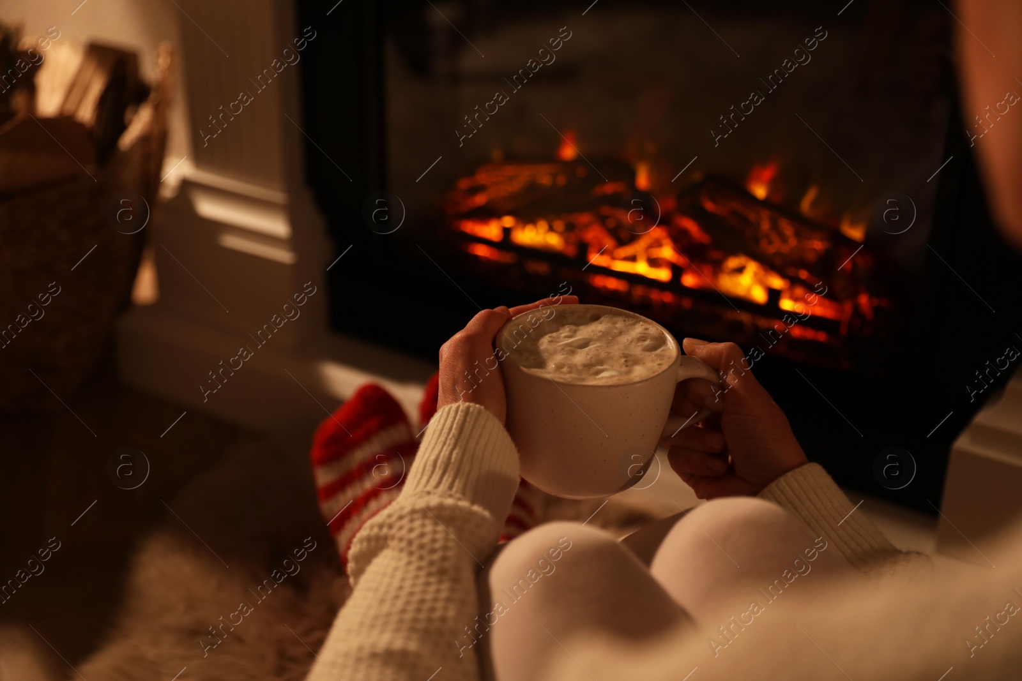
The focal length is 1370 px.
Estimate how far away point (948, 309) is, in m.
1.29
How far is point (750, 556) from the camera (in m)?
0.83
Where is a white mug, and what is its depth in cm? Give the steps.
Pixel: (591, 420)
Edges: (507, 428), (708, 410)
Apparent span = √((708 − 507)² + (428 − 410)²) = 202 px
Physical span ≈ 13.0 cm
Distance = focal length × physical span ÷ apparent span = 1370 × 13.0 ÷ 202 = 88.2 cm
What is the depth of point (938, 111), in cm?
127.5
